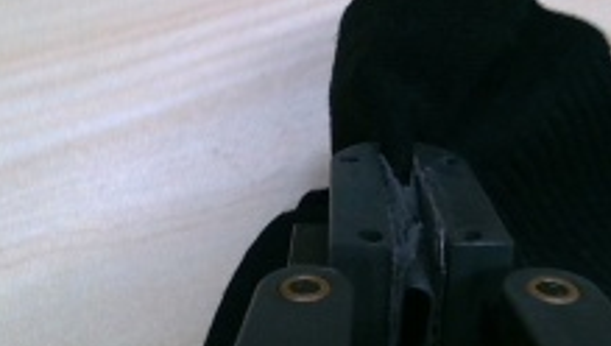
- How much farther from the camera is point column 138, row 32 than the black cloth at column 531, row 110?
1. 14 millimeters
2. 26 millimeters
- 2.
- The black cloth at column 531, row 110 from point column 138, row 32, distance?
1. 107 millimeters
2. 151 millimeters
3. 54 millimeters
4. 76 millimeters
- 1.
- I need to know which is nearer the camera, point column 347, row 193 or point column 302, row 99.
1. point column 347, row 193
2. point column 302, row 99
- 1.
- Give the depth of point column 341, row 255 relative to the camera.
1. 82 millimeters
2. 428 millimeters
3. 246 millimeters
4. 142 millimeters
- 1.
